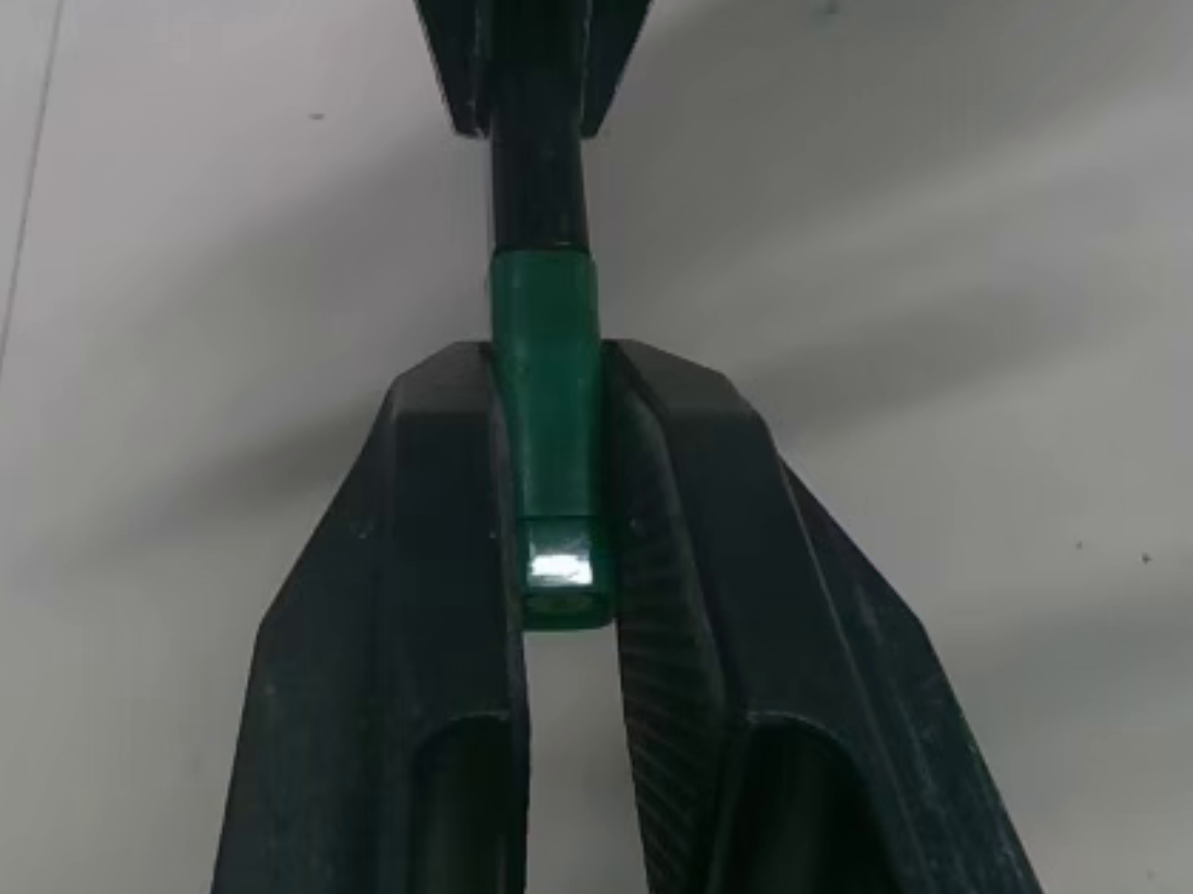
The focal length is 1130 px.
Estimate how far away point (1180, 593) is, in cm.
13.5
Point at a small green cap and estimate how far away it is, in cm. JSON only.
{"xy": [548, 348], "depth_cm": 9.6}
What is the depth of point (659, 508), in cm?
7.5
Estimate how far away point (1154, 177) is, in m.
0.162
